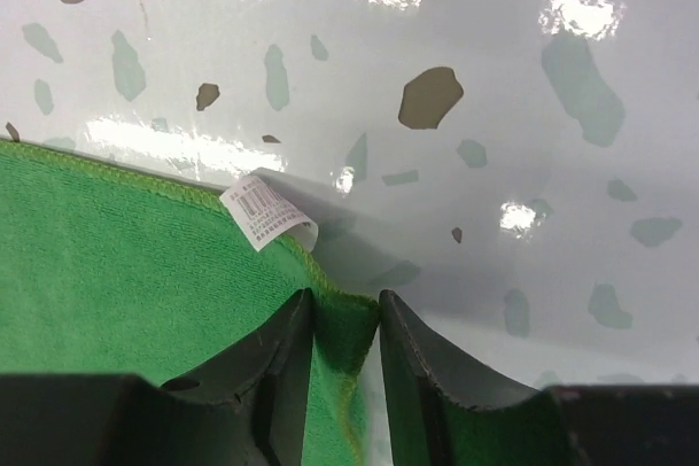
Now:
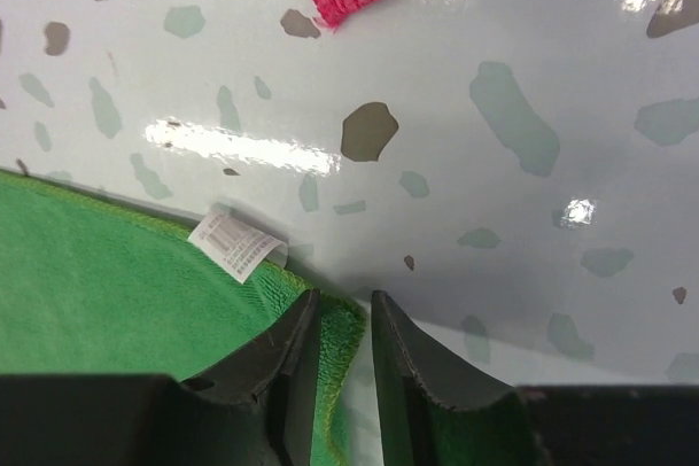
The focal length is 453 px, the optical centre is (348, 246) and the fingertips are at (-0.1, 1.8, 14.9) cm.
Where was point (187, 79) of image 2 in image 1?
[232, 36]
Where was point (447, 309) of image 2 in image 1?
[491, 283]
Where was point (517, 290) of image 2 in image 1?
[564, 261]
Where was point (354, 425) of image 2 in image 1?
[374, 410]
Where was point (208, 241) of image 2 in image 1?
[238, 203]
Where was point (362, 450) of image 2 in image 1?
[380, 436]
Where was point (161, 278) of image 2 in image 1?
[174, 257]
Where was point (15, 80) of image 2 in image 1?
[16, 31]
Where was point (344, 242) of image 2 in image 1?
[390, 214]
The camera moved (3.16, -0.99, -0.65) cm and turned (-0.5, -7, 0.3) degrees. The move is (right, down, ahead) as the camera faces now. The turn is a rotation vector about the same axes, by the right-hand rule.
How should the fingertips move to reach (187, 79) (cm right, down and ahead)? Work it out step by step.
Same point in image 1: (232, 36)
Lens distortion: small
With the camera's turn undone = (232, 36) rotated by (0.5, 7, -0.3) degrees = (288, 37)
Shift in x = 288 − 187 = 101 px
Pixels from centre = 288 − 348 = -60 px
Depth = (focal length × move right − pixels from centre × move ahead) / shift = (453 × 3.16 − (-60) × (-0.65)) / 101 = (1431.48 − 39) / 101 = 1392.48 / 101 = 13.8 cm
Right of the camera = (x − centre x) × depth / focal length = (187 − 348) × 13.8 / 453 = -4.9 cm
Down from the camera = (y − centre y) × depth / focal length = (79 − 246) × 13.8 / 453 = -5.1 cm
Offset = (right, down, depth) − fingertips = (-4.9, -5.1, 13.8) − (-0.1, 1.8, 14.9) = (-4.8, -6.9, -1.1) cm
Between the fingers? no
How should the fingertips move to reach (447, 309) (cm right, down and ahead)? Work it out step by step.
Same point in image 1: (491, 283)
Lens distortion: small
With the camera's turn undone = (491, 283) rotated by (0.5, 7, -0.3) degrees = (555, 280)
Shift in x = 555 − 447 = 108 px
Pixels from centre = 555 − 348 = 207 px
Depth = (focal length × move right − pixels from centre × move ahead) / shift = (453 × 3.16 − 207 × (-0.65)) / 108 = (1431.48 − (-134.55)) / 108 = 1566.03 / 108 = 14.5 cm
Right of the camera = (x − centre x) × depth / focal length = (447 − 348) × 14.5 / 453 = 3.2 cm
Down from the camera = (y − centre y) × depth / focal length = (309 − 246) × 14.5 / 453 = 2.0 cm
Offset = (right, down, depth) − fingertips = (3.2, 2.0, 14.5) − (-0.1, 1.8, 14.9) = (3.3, 0.2, -0.4) cm
Between the fingers? maybe
